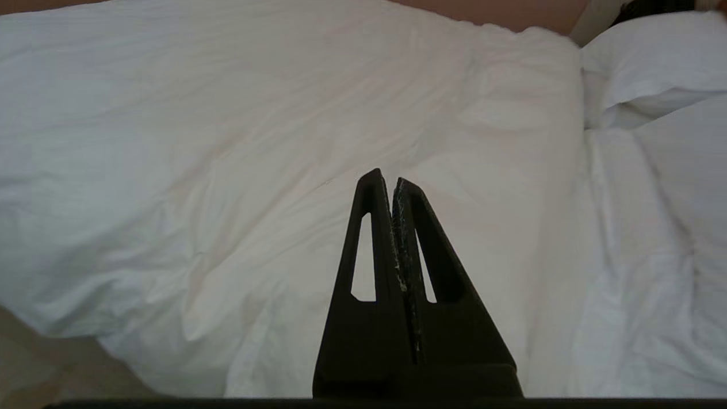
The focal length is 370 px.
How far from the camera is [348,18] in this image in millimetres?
1117

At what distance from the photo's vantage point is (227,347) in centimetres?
44.4

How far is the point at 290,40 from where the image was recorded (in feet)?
3.136

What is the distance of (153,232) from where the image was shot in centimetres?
52.2

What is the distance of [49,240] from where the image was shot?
52.8 cm

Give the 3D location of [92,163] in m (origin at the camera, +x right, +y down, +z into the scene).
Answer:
(-0.424, -0.065, 0.577)

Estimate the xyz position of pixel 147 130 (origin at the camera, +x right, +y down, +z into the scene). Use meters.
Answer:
(-0.371, -0.128, 0.635)

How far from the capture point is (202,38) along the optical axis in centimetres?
90.6

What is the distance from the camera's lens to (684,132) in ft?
2.002

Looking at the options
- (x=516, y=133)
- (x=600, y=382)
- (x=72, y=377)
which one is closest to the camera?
(x=600, y=382)

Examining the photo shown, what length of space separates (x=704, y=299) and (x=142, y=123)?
0.876 m

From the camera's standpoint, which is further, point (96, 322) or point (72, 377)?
point (72, 377)

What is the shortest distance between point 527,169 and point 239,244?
0.463 m

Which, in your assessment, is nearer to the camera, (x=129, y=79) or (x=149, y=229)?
(x=149, y=229)

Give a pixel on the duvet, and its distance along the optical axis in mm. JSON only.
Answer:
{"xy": [254, 141], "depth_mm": 645}

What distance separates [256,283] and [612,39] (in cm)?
95.5

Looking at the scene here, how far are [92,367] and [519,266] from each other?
3.602 feet

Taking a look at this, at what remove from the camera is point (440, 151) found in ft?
2.103
